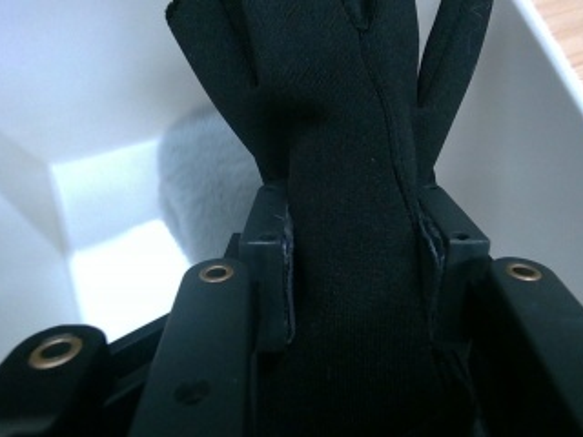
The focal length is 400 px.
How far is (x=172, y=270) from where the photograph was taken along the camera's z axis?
23.5 cm

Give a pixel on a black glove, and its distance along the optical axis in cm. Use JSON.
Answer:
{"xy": [345, 182], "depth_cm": 9.5}

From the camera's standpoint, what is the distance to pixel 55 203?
0.240 meters

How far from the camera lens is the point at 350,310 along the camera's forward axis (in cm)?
8.9

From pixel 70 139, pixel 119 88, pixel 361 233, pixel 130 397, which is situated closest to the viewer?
pixel 130 397

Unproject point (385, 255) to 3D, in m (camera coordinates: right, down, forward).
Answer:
(0.022, 0.009, 0.090)

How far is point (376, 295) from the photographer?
8.9 cm

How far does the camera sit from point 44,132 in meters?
0.228

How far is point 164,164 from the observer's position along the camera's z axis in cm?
25.2

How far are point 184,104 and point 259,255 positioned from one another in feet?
0.611

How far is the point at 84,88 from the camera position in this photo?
21.3cm

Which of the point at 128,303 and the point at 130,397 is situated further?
the point at 128,303

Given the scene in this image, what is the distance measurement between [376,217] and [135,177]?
196mm

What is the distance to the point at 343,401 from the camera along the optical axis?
0.088 m

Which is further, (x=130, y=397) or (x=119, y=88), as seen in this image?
(x=119, y=88)

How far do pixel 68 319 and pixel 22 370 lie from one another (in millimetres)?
183

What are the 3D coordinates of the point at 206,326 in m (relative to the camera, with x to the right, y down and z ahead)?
(-0.013, 0.017, 0.064)

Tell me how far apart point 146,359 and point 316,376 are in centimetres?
3.7
